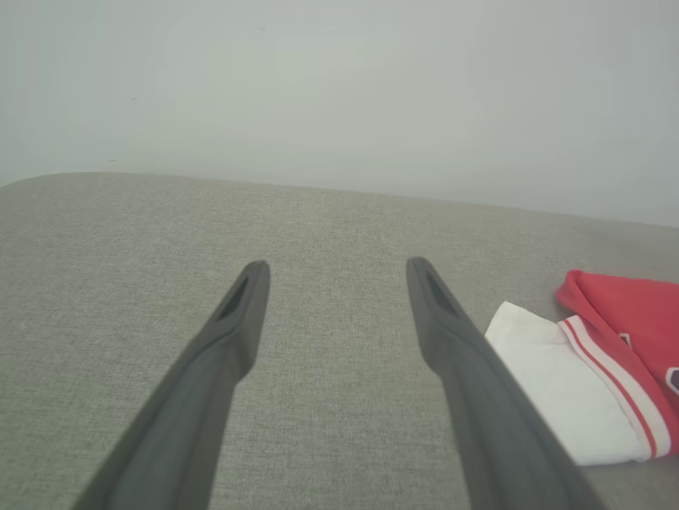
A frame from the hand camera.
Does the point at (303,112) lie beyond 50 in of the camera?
No
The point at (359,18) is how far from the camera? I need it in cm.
48.1 cm
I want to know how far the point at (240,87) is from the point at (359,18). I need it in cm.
20.7 cm
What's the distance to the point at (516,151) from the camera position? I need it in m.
0.597 m
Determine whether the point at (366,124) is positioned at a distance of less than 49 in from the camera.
Yes
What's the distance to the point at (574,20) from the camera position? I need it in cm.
47.6 cm
